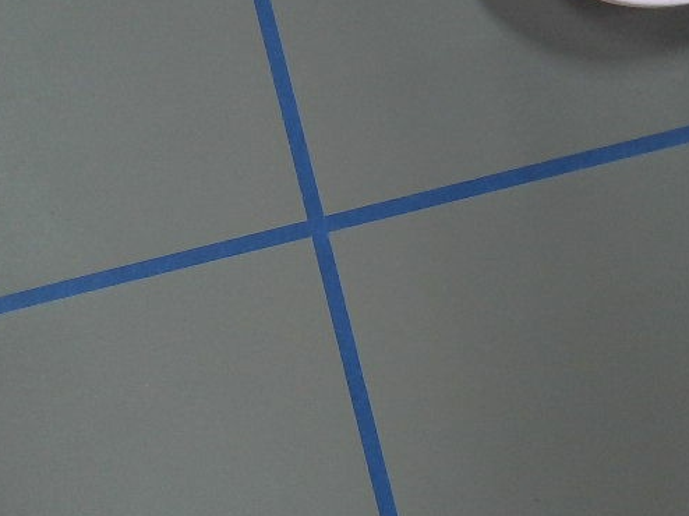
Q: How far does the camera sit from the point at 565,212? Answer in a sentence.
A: Its depth is about 38 cm.
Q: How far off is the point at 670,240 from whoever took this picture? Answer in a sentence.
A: I'd say 38 cm.
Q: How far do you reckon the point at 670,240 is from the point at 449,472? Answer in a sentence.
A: It comes to 19 cm.
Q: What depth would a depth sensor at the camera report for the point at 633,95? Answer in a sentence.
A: The point at 633,95 sits about 39 cm away.
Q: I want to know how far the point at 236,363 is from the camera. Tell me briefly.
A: Roughly 38 cm.
